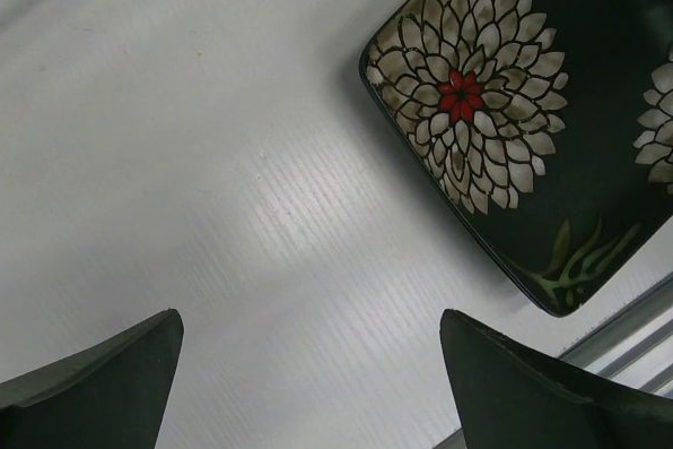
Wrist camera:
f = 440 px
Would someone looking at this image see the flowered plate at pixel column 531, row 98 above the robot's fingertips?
Yes.
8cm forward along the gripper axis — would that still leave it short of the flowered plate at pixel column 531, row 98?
Yes
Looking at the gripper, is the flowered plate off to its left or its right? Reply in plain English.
Right for the flowered plate.
